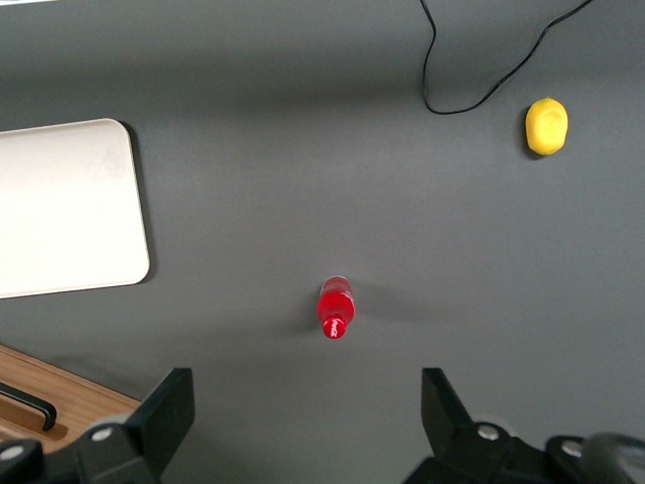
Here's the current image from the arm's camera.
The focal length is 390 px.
1. How far off is the spot at pixel (112, 39) from whoever took this picture? [cm] Leave out the unit.
60.3
2. Can you tell me which is farther away, the spot at pixel (87, 445) or the spot at pixel (349, 88)?
spot at pixel (349, 88)
3. What's the z-distance of the spot at pixel (430, 50) from the camera? [cm] Leave out the unit.
59.0
4. Which is at a greater distance from the camera, the spot at pixel (611, 456) or the spot at pixel (501, 221)?
spot at pixel (501, 221)
5. Tell me the distance between the camera and the spot at pixel (153, 232). [cm] Leave out the unit.
63.4
